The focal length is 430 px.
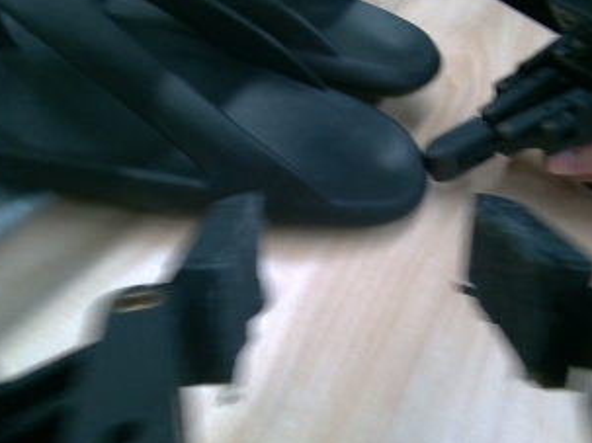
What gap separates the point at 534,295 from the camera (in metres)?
0.073

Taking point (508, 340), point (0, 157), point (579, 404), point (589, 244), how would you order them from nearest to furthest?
point (508, 340)
point (0, 157)
point (579, 404)
point (589, 244)

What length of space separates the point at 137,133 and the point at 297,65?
0.320ft

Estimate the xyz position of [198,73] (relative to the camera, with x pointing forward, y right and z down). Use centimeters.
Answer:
(23.0, -5.2, -8.0)

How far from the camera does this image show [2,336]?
0.572 ft

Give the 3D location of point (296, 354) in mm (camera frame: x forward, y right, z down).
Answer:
(196, 0, 61)

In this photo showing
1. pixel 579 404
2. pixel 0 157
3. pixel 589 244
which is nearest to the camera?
pixel 0 157

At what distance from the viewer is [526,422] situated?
0.201 metres

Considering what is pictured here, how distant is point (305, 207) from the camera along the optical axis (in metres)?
0.216

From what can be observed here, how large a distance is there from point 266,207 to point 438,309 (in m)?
0.107

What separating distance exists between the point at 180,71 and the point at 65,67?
2.10 inches

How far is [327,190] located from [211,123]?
0.217ft

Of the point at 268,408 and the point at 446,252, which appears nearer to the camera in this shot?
the point at 268,408

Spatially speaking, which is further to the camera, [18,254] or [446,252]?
[446,252]

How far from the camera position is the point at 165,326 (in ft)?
0.216

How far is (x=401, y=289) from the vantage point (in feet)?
0.745

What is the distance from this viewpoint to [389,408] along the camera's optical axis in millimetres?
191

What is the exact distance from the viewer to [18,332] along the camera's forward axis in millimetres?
176

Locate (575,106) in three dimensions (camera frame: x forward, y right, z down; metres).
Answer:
(0.216, 0.149, -0.062)

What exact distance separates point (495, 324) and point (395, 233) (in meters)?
0.160

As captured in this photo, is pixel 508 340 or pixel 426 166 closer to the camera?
pixel 508 340

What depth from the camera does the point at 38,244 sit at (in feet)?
0.649

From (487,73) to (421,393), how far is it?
11.81 inches
